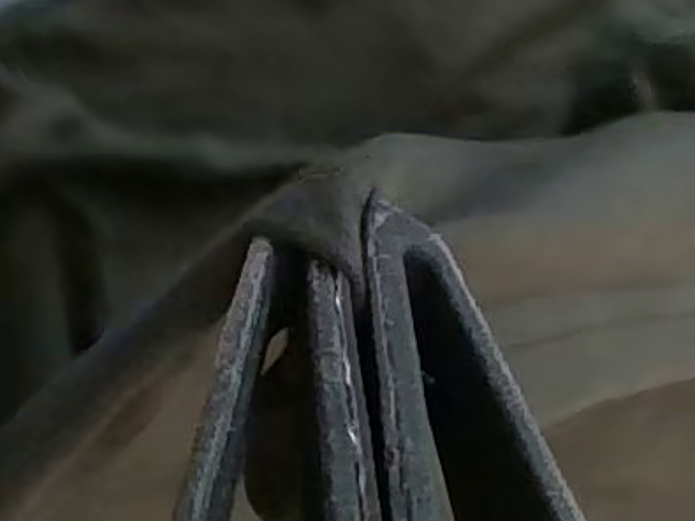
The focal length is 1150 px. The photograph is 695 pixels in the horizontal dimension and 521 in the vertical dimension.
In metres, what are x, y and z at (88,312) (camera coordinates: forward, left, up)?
(0.287, 0.066, -0.013)

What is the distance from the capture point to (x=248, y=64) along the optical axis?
1.031 feet

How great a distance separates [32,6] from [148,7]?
1.24 inches

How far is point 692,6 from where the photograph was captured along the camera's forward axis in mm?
419

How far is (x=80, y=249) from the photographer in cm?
28.4

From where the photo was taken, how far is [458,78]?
0.355 meters

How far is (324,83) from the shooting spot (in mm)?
329

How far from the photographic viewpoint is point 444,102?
35.2 cm

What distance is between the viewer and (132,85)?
29.4 centimetres

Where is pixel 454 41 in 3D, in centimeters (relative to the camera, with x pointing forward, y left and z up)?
(35.5, -3.1, 6.7)

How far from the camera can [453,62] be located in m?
0.354

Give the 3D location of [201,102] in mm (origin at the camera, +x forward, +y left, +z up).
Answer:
(307, 40, 42)

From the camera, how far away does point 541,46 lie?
14.65 inches
